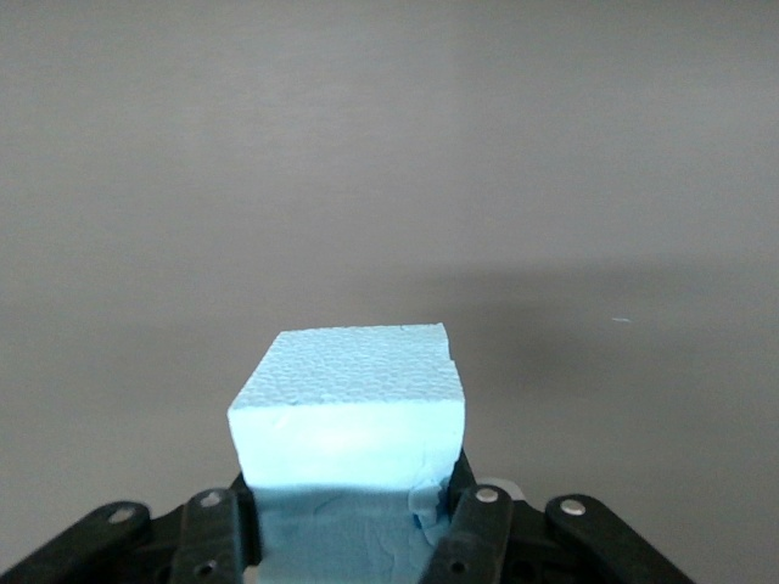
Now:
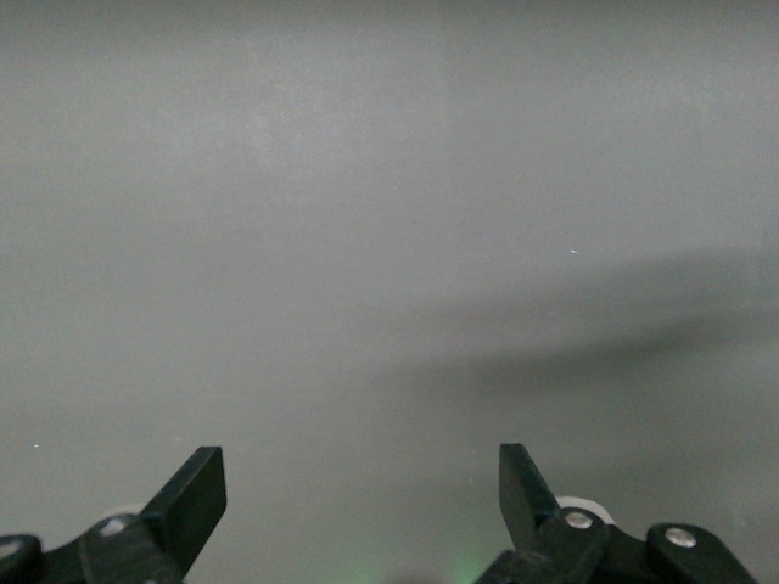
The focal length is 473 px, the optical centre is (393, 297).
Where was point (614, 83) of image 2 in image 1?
[708, 80]
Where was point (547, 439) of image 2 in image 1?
hidden
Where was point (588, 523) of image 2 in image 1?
on the gripper
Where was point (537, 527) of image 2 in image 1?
on the gripper
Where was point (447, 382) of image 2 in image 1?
hidden
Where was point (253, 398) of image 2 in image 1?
[176, 481]
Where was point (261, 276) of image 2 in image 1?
[186, 325]
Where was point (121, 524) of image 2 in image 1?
on the gripper
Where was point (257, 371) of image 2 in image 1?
[181, 448]
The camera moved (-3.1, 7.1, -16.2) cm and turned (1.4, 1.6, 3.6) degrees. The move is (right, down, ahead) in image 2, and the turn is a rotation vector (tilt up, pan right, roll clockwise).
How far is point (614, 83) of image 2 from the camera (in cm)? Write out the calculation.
Same point in image 1: (708, 80)
Lens distortion: small
Without the rotation = (708, 80) rotated by (-1.4, -1.6, -3.6) degrees = (673, 79)
Parallax in x = 673 - 614 = 59 px
Pixels from centre = 673 - 393 = 280 px
Depth = (focal length * move right - pixels from centre * move ahead) / parallax = (473 * (-3.1) - 280 * (-16.2)) / 59 = (-1466.3 - (-4536)) / 59 = 3069.7 / 59 = 52.0 cm
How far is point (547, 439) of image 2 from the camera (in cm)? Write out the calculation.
Same point in image 1: hidden, so can't triangulate
Depth by eye ~ 61.4 cm
